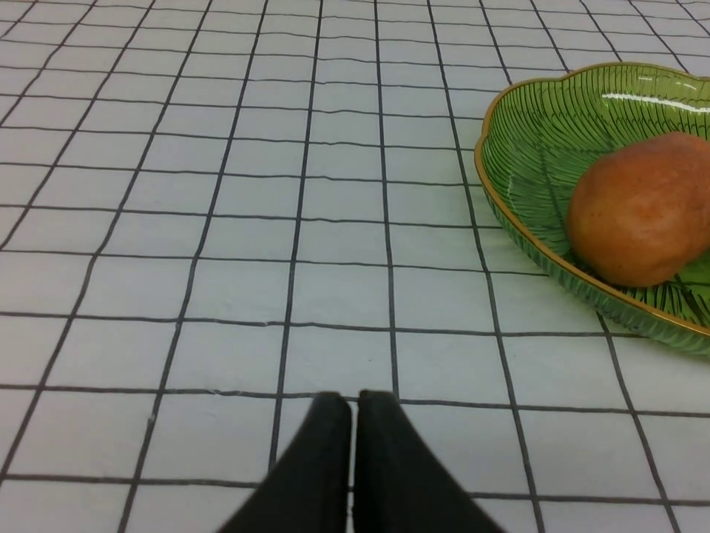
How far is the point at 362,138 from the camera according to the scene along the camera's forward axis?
1.371 ft

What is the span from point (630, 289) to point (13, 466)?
0.268 meters

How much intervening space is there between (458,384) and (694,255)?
12.2cm

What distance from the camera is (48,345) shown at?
273mm

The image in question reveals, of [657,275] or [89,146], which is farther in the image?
[89,146]

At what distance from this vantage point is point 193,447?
0.242m

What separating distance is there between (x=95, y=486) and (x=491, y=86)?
1.240ft

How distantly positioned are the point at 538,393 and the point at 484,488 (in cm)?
5.1

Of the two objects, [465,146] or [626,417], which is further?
[465,146]

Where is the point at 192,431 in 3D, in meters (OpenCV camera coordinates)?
(-0.060, 0.062, 0.247)

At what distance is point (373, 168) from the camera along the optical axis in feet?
1.286

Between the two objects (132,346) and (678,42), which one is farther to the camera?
(678,42)

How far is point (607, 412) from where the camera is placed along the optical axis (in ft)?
0.871

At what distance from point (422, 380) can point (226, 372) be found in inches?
3.13

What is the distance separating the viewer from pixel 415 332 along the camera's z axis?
29.2cm

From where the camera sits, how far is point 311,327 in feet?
0.954

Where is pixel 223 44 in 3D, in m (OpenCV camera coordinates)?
(-0.099, -0.168, 0.507)

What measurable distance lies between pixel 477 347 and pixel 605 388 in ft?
0.174

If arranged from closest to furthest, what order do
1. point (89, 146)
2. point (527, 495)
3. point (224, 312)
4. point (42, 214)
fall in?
point (527, 495) → point (224, 312) → point (42, 214) → point (89, 146)

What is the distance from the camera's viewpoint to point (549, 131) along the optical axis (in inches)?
15.81

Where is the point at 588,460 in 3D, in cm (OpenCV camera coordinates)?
(8.6, 7.2, 24.9)

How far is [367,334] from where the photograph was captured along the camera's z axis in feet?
0.949

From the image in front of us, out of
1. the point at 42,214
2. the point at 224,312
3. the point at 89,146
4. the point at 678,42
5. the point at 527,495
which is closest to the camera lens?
the point at 527,495
